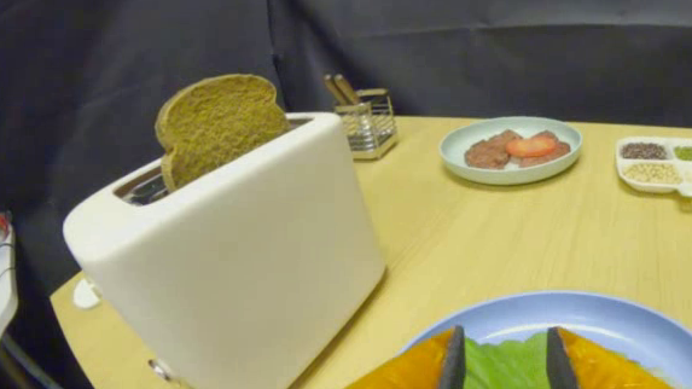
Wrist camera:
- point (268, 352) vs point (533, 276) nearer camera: Point (268, 352)
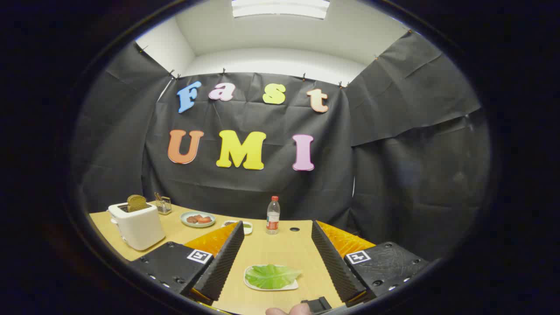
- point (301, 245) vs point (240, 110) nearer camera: Point (301, 245)
